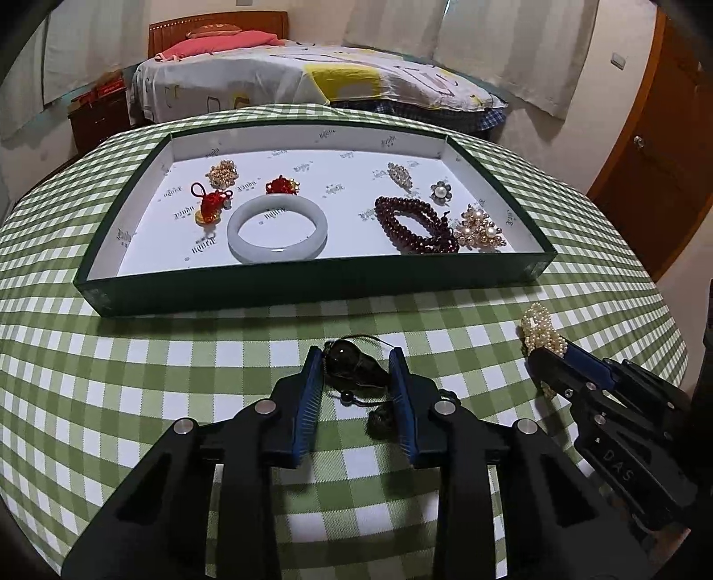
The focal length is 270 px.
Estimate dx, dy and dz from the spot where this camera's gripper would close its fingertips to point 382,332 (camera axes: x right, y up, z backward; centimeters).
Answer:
(1.4, 1.1, -1.9)

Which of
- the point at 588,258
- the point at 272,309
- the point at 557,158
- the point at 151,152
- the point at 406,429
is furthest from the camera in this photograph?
the point at 557,158

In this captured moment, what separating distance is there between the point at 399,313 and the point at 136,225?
0.211 m

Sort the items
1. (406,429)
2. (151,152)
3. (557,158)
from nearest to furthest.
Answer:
(406,429) → (151,152) → (557,158)

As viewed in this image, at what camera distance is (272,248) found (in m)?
0.172

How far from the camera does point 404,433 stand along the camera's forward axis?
0.076m

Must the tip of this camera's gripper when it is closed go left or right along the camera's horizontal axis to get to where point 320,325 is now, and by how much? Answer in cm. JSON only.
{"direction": "left", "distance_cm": 1.9}

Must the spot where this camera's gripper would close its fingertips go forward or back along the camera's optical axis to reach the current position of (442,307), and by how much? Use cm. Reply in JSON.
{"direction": "forward", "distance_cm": 3.7}

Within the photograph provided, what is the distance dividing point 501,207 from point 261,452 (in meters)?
0.266

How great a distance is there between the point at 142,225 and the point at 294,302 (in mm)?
149

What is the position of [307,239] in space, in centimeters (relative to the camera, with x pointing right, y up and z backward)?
(-3.2, 3.1, -17.5)

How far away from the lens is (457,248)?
0.187 m

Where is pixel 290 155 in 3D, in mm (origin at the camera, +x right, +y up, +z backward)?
(-69, 139, -258)

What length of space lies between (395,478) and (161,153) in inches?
12.58

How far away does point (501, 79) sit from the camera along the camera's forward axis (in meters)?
1.059

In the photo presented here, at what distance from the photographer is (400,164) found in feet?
0.927

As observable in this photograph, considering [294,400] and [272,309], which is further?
[272,309]

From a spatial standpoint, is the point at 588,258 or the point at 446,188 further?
the point at 588,258

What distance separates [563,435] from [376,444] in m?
0.125

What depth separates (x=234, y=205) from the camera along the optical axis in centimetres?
19.5

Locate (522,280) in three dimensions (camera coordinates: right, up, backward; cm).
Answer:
(13.4, 0.6, -19.4)

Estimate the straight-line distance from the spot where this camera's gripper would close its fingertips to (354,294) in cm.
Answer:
4.0

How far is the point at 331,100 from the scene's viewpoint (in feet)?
1.565

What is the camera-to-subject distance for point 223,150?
9.63 inches

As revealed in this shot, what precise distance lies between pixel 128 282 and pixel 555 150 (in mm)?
1871

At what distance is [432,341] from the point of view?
151 mm
